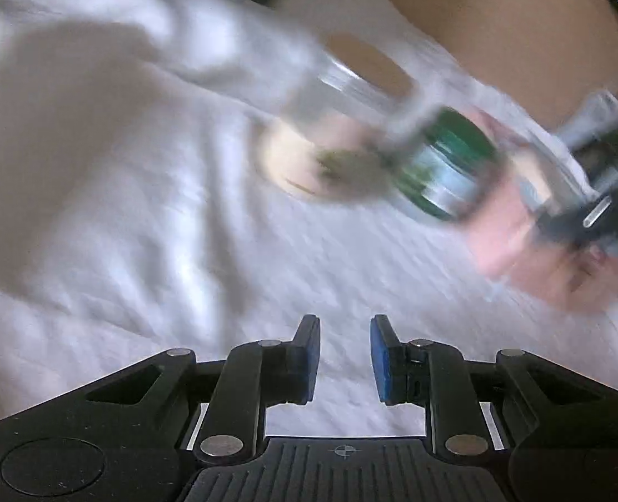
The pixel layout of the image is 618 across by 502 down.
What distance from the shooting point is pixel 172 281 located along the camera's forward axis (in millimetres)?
204

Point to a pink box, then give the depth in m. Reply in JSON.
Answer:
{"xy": [526, 240], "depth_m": 0.301}

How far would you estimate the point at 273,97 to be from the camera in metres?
0.342

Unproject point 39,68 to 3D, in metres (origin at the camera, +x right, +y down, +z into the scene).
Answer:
(-0.172, -0.109, 0.200)

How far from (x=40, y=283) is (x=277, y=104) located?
24.4cm

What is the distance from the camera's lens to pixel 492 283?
1.090ft

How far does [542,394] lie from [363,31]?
1.282 ft

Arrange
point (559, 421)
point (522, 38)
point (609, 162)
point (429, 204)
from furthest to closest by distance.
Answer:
point (609, 162) → point (522, 38) → point (429, 204) → point (559, 421)

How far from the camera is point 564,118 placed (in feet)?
1.673

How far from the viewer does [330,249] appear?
0.893 feet

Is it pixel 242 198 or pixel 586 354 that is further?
pixel 586 354

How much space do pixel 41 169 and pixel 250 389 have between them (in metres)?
0.197

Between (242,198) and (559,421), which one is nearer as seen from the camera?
(559,421)

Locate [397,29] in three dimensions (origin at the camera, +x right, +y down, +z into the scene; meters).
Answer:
(0.090, -0.233, 0.385)

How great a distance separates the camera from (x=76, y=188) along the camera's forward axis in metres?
0.209

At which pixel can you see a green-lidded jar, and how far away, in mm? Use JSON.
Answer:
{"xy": [447, 174], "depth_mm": 297}

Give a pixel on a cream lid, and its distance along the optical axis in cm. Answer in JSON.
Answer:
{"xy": [292, 158], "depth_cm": 26.7}

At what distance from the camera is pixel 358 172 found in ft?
0.925

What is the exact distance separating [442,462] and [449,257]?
29.0cm

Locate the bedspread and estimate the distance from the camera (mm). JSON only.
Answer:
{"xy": [119, 219], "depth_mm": 212}

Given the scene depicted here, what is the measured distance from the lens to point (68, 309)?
16.9cm
